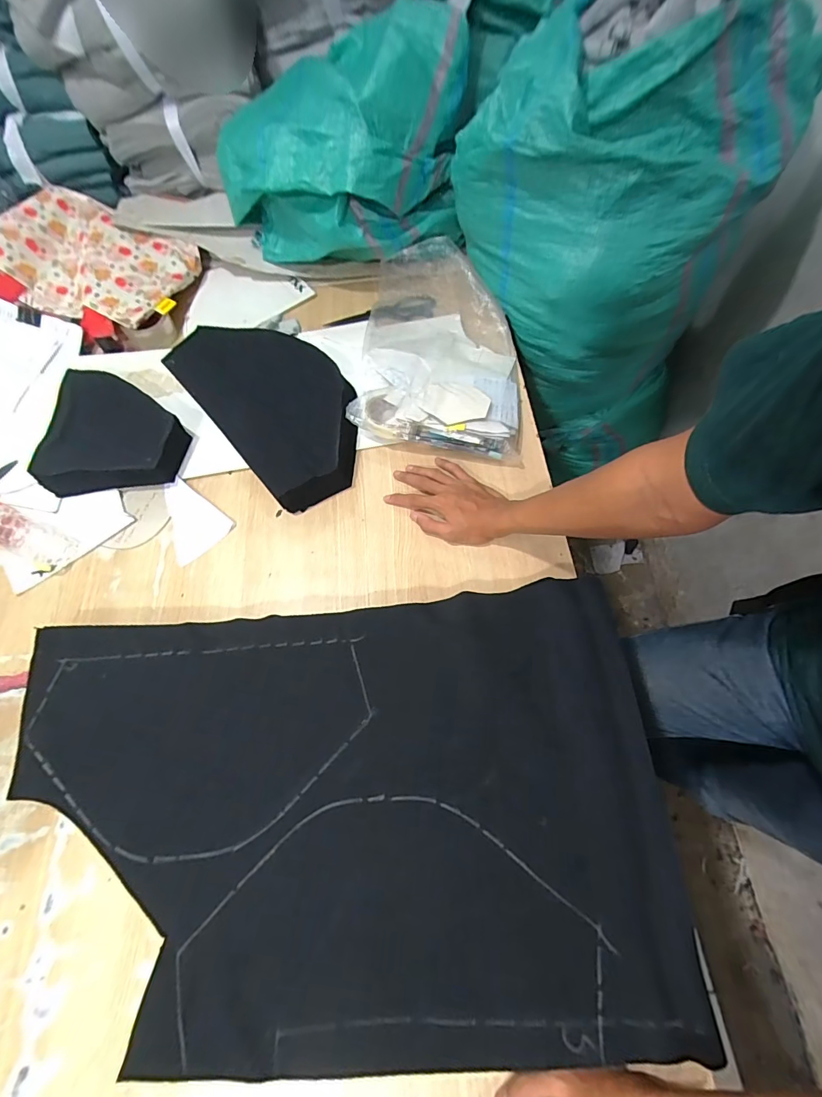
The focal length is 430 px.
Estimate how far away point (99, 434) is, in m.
0.704
